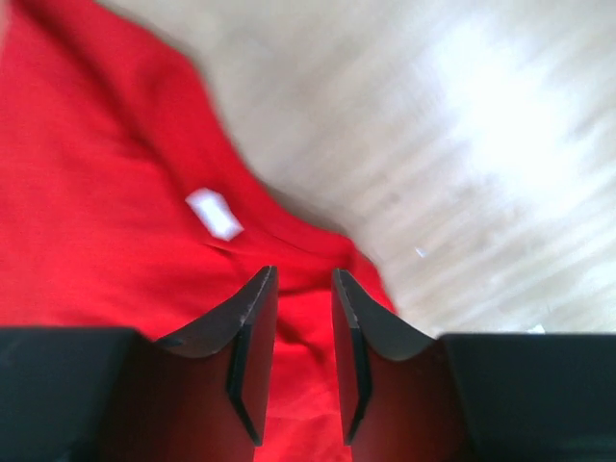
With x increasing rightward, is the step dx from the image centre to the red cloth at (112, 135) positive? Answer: no
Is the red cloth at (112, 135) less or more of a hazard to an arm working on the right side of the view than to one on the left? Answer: less
